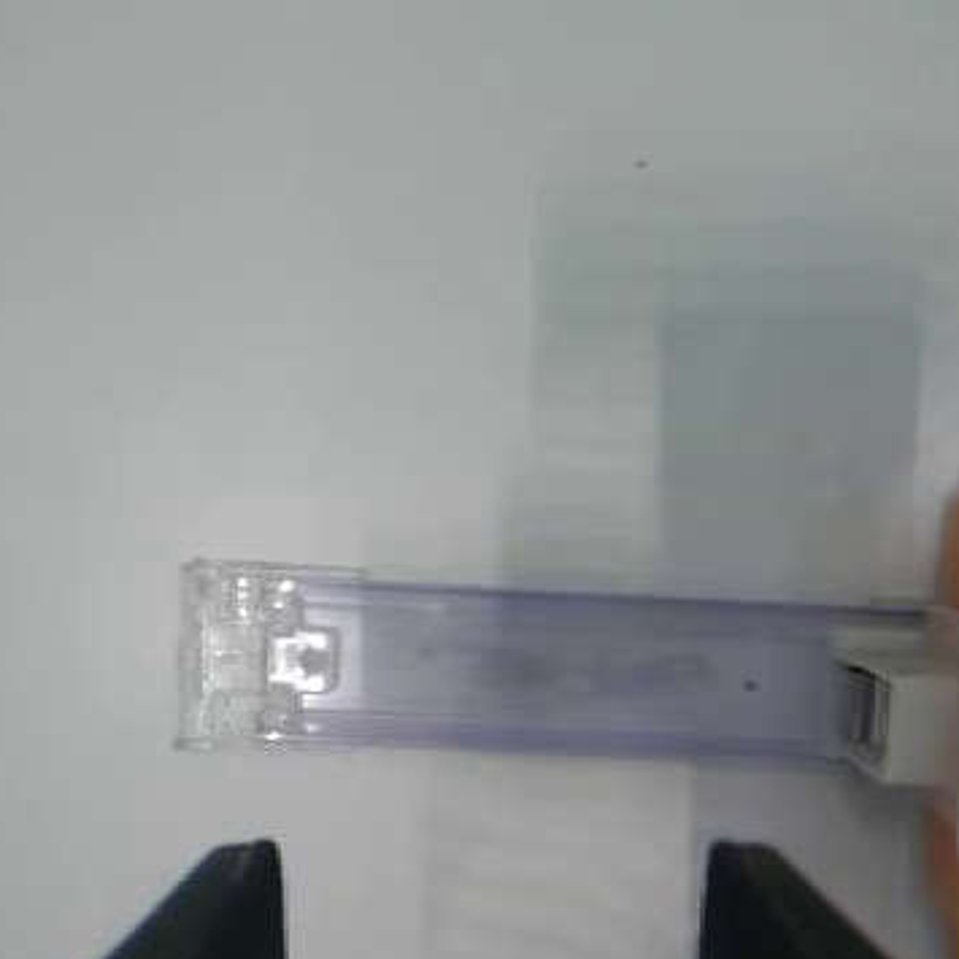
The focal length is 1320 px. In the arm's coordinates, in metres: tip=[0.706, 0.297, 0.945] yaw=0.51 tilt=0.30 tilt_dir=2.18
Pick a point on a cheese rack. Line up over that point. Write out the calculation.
Cheese rack: at (536, 665)
Going straight down, the gripper lands at: (504, 662)
Error right in the image ≈ 0.008 m
Error up in the image ≈ -0.001 m
Image right, in the arm's axes = (cos(yaw), sin(yaw)) = (cos(0.51), sin(0.51)) = (0.873, 0.488)
Image up, in the arm's axes = (-sin(yaw), cos(yaw)) = (-0.488, 0.873)
Move = error right * image right + error up * image up = 0.008 * (0.873, 0.488) + (-0.001) * (-0.488, 0.873) = (0.007, 0.003) m
Target = tip + move = (0.706, 0.297) + (0.007, 0.003) = (0.713, 0.300) m
Distance to move = sqrt(0.007^2 + 0.003^2) = 0.008 m
Already lined up (within 0.02 m)? 0.008 < 0.02, so yes
